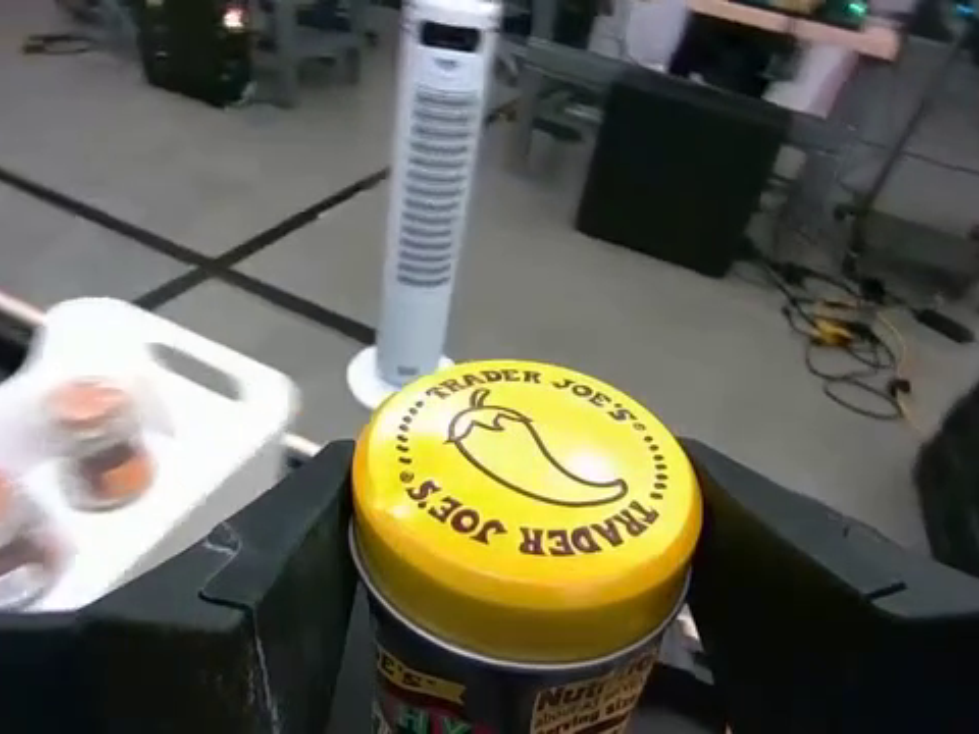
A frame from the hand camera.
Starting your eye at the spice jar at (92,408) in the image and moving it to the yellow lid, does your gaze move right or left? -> right
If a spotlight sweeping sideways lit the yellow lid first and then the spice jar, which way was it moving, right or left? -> left
